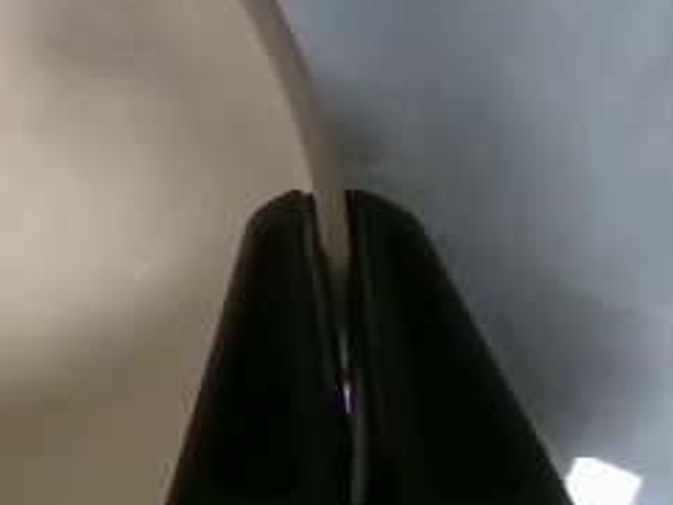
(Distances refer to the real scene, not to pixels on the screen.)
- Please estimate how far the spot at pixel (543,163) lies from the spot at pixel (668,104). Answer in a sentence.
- My estimate is 0.089 meters.
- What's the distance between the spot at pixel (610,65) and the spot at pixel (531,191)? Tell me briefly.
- Around 0.097 meters, point to point.
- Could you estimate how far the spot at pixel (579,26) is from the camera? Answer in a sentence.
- The depth is 0.624 meters.
